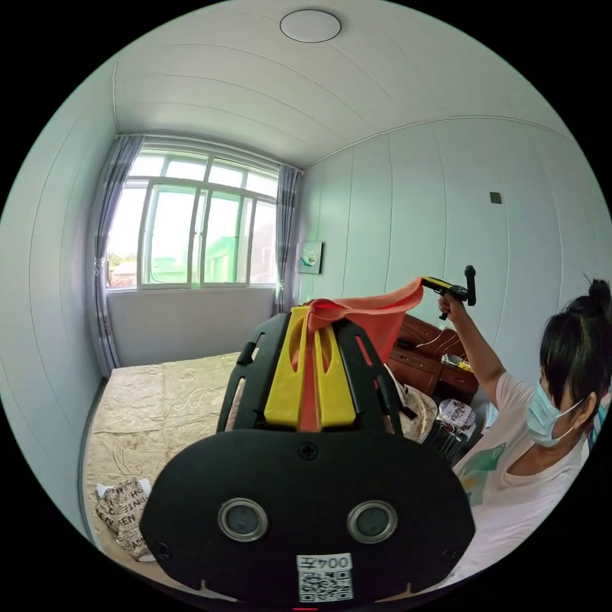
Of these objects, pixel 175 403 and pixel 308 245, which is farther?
pixel 308 245

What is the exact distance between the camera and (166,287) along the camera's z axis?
2090mm

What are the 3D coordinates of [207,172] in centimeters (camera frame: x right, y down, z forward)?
(-163.3, -220.6, 205.4)

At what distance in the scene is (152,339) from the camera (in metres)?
1.982

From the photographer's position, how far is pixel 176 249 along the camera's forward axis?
2.125 m

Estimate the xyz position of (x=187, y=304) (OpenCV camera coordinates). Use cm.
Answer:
(-182.8, -9.6, 229.5)

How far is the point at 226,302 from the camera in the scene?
8.877 ft

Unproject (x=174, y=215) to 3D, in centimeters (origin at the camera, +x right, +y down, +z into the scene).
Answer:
(-202.3, -142.7, 197.9)

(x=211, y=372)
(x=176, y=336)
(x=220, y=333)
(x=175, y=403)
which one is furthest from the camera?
(x=220, y=333)

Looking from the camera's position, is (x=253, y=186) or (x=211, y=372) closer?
(x=211, y=372)

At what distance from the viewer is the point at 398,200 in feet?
5.587

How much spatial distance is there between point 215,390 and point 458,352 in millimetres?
2263

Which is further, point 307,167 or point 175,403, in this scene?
point 307,167

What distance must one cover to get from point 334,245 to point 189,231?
2.232m

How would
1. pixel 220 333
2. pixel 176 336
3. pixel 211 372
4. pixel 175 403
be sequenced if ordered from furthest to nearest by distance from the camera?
pixel 220 333 > pixel 176 336 > pixel 211 372 > pixel 175 403

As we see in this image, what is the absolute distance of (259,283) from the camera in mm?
3129

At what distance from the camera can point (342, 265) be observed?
2.467m

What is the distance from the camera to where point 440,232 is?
1.420 meters

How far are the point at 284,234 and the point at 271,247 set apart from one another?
1.096 feet

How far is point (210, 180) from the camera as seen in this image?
2145 mm

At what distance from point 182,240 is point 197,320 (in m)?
1.247

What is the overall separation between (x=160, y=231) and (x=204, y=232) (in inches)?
26.99

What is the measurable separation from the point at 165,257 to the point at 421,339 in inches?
136.24
